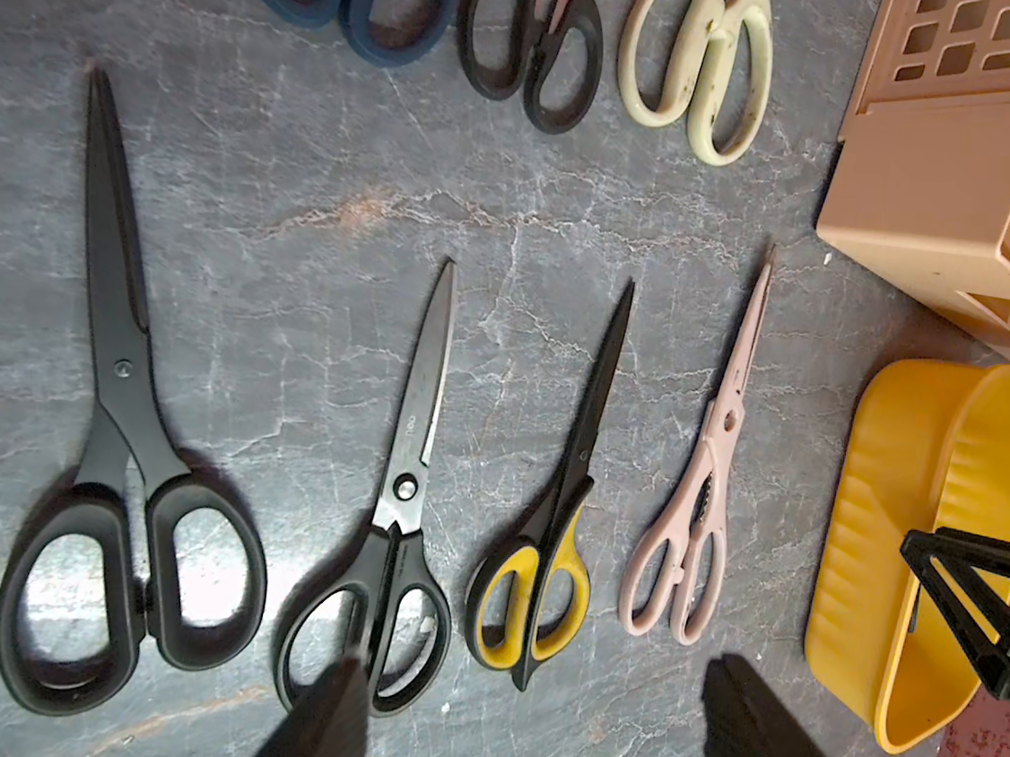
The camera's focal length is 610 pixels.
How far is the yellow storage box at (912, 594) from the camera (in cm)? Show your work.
Real size ≈ 22.2 cm
Edge pixels: (877, 739), (970, 366)
Apparent size = √((970 - 877)² + (739 - 366)²) = 384 px
Distance = focal length · real size / apparent size = 610 · 22.2 / 384 = 35.3 cm
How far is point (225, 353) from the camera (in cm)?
19.4
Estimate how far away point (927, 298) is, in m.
0.386
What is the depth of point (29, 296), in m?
0.165
